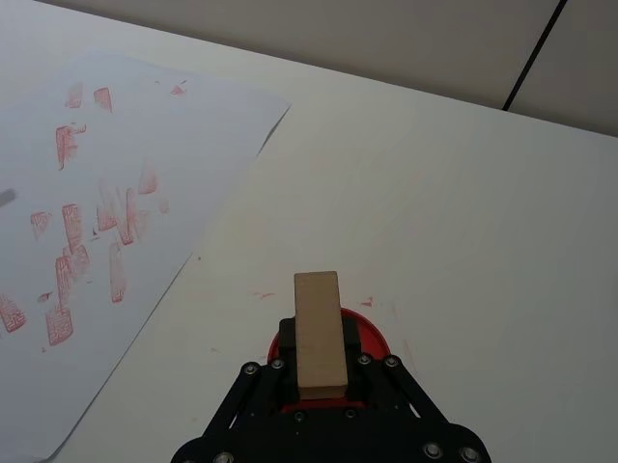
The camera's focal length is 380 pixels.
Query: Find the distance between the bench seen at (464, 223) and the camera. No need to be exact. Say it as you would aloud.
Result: twenty-seven centimetres
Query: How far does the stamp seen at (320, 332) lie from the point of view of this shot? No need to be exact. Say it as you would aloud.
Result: fifteen centimetres
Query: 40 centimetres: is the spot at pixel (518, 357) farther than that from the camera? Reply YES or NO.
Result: NO
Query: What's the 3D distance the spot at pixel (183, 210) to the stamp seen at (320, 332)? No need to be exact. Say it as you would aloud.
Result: sixteen centimetres
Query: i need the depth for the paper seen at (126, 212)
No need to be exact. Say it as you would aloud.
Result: twenty-six centimetres
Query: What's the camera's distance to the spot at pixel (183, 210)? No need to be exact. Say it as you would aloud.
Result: twenty-six centimetres
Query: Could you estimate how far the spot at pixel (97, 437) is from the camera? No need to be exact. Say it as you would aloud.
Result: eighteen centimetres
